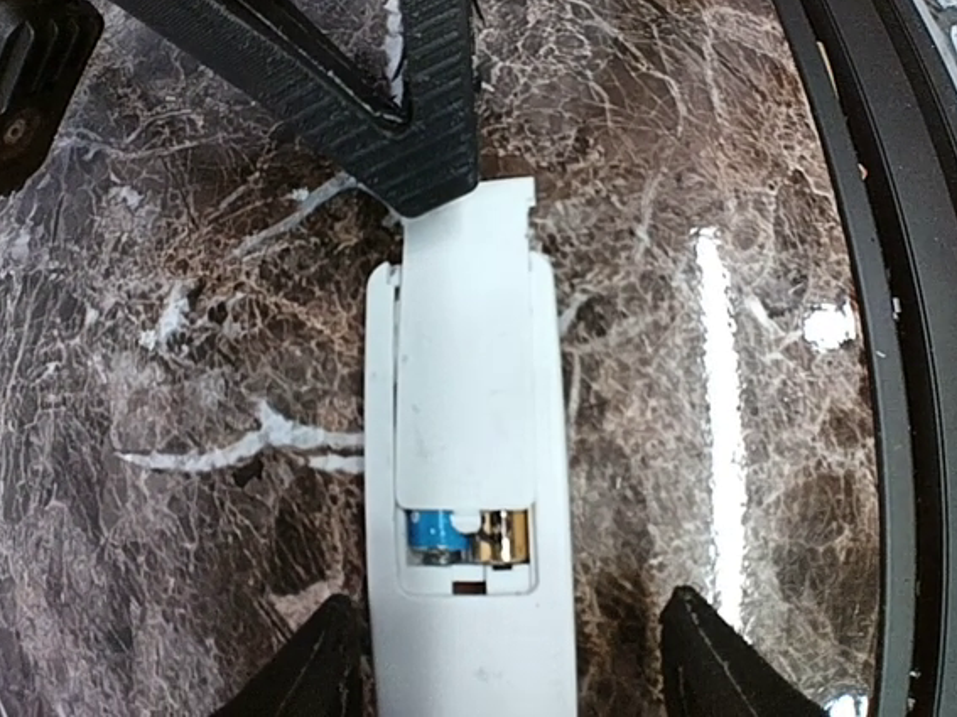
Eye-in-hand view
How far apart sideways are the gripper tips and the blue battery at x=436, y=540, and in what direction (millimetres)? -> Left 13 millimetres.
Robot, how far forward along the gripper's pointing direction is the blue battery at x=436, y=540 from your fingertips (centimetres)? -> 0.6 centimetres.
